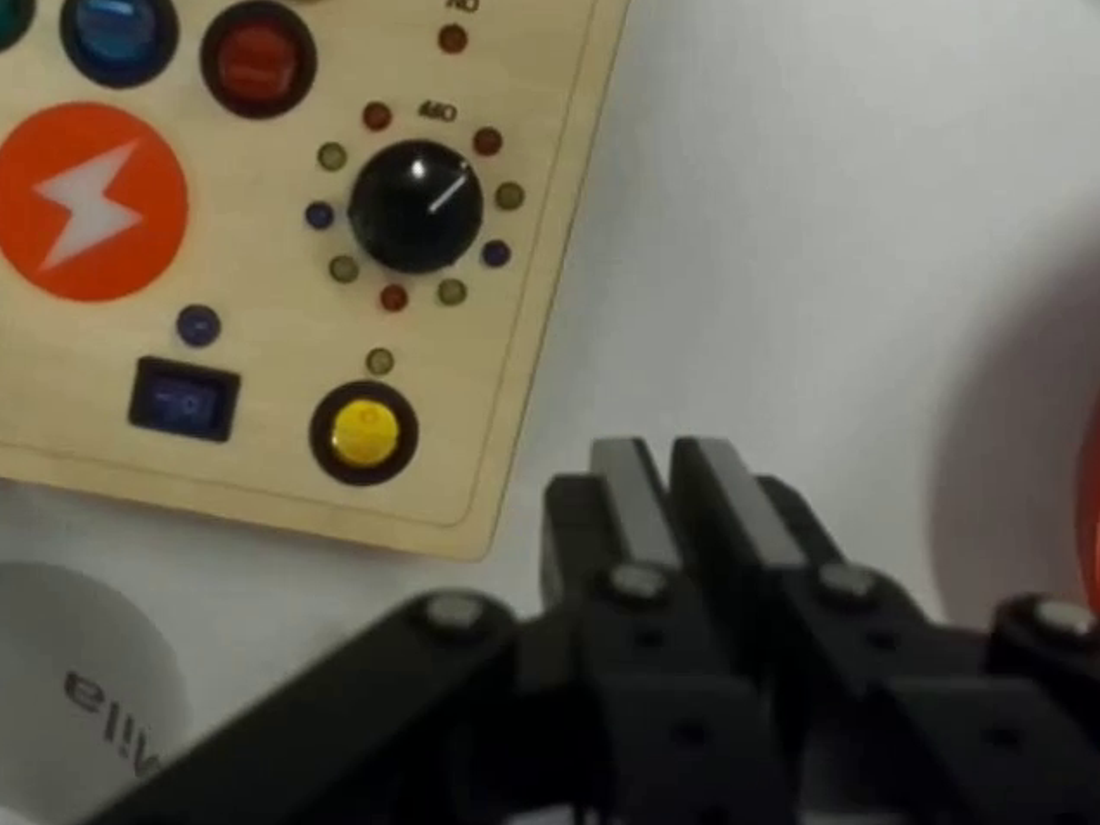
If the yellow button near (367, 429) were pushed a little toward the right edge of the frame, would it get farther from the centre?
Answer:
no
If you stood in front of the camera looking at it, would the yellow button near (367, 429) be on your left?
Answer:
no
